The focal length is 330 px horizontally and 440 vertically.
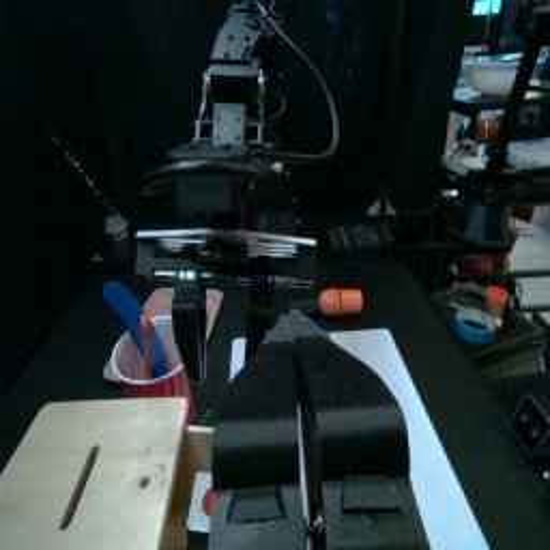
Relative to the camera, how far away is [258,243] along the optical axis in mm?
269

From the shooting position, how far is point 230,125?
0.960 ft

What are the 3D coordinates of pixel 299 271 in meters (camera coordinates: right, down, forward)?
(0.020, -0.006, 0.275)

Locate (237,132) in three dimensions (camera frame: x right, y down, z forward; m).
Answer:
(-0.033, -0.098, 0.291)

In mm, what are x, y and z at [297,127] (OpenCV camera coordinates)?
(64, -333, 961)

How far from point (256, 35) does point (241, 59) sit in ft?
0.11

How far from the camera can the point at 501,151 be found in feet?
2.41

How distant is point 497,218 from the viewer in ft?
2.61

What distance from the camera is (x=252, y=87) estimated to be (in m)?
0.31

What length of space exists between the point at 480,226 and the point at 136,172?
0.94m

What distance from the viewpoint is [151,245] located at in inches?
10.41

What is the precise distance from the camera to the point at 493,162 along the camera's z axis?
0.76 meters

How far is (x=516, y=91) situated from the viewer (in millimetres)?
659

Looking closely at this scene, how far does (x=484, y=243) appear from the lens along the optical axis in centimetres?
81.4
